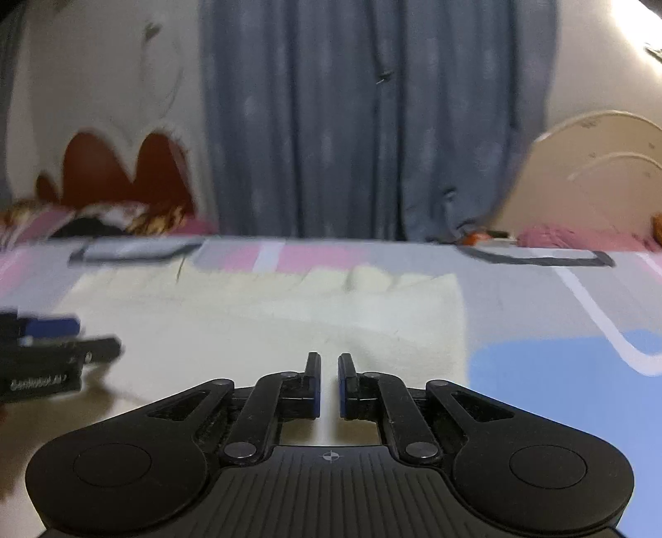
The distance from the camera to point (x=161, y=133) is 107.3cm.
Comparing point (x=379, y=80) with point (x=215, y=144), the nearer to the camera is point (x=379, y=80).
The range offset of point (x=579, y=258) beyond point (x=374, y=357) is 10.4cm.
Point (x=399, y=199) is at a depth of 109.0cm.
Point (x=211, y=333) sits 22.1cm from the camera.
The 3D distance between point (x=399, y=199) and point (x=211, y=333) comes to 99.8cm.
